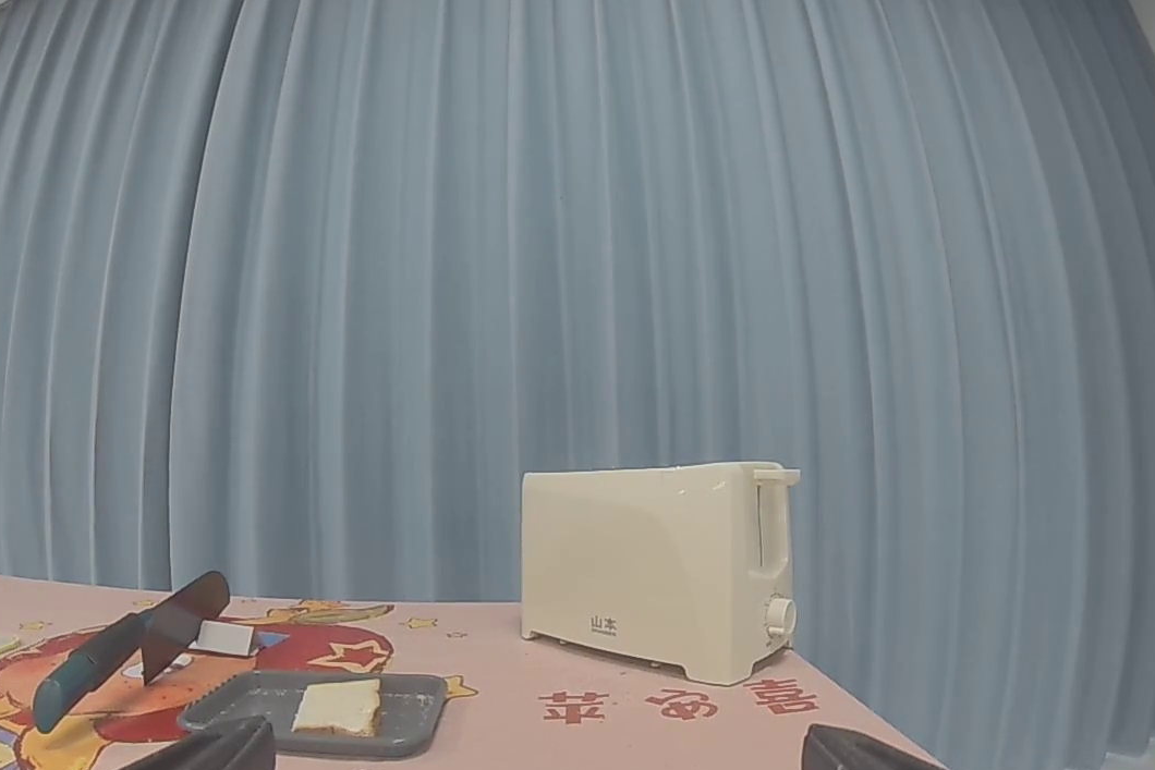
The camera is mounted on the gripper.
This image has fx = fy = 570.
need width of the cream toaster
The real-world width of the cream toaster is close to 0.149 m.
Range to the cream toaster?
The camera is separated from the cream toaster by 0.422 m.
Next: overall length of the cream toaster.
Based on the photo, the length of the cream toaster is estimated at 0.237 m.
